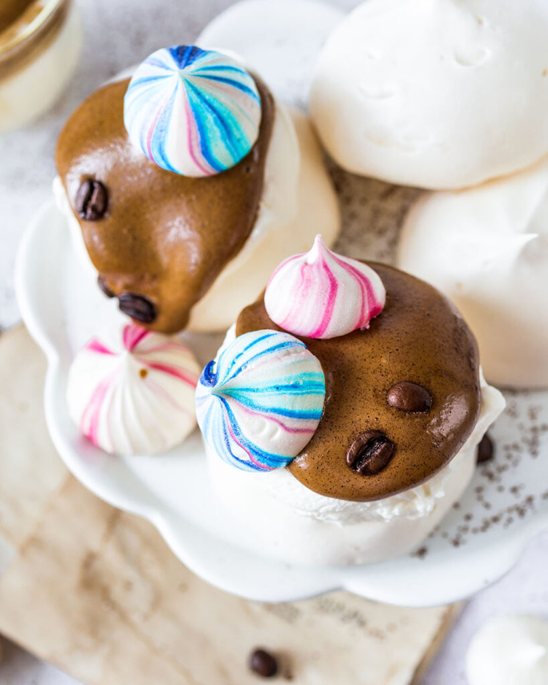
**Before I pick it up, is the meringue dessert at (344,411) wider than 10 centimeters?**
No.

**Can I get the width of the pink striped meringue kiss at (134,391) (centimetres)? Number only.**
3.3

**closer one? the pink striped meringue kiss at (134,391) / the meringue dessert at (344,411)**
meringue dessert

**Tell me the distance between the meringue dessert at (344,411) and the pink striped meringue kiss at (134,391). Use centimetres. Number only.**
7.2

